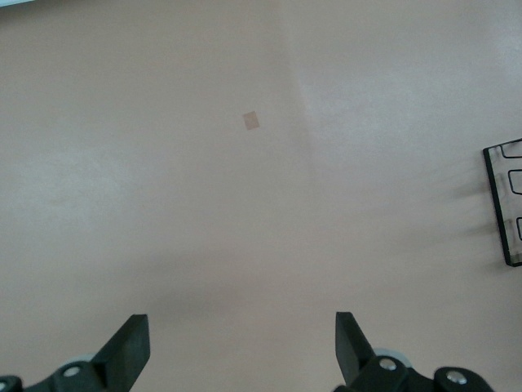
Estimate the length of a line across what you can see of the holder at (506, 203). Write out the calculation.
True size ≈ 19.9 cm
Opposite edges: (502, 143), (502, 251)
Size in the image = 251 - 143 = 108 px
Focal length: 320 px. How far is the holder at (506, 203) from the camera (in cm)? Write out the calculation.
Depth = focal length · true size / size in the image = 320 · 19.9 / 108 = 59.0 cm
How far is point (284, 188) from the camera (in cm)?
58.1
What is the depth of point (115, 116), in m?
0.575
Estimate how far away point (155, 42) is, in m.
0.566
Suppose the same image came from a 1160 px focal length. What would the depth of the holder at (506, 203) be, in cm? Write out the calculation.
Depth = focal length · true size / size in the image = 1160 · 19.9 / 108 = 213.7 cm
